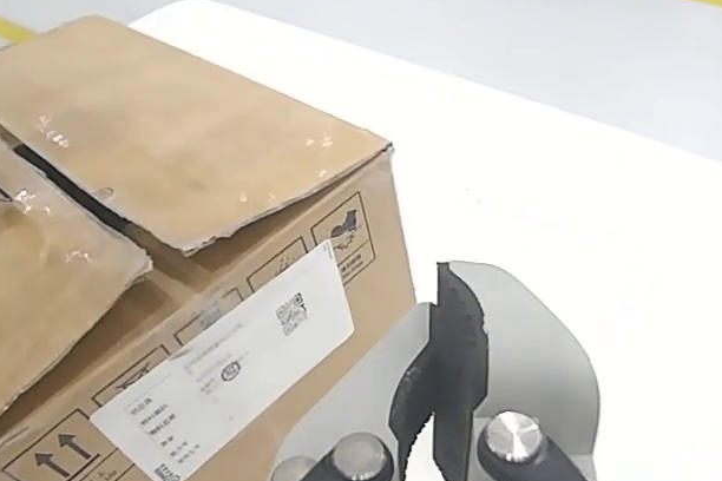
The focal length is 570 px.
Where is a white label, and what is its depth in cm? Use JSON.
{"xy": [230, 379], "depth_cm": 26.9}
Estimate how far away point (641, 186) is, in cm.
47.9
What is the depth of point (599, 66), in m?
1.724
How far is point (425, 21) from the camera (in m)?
1.984
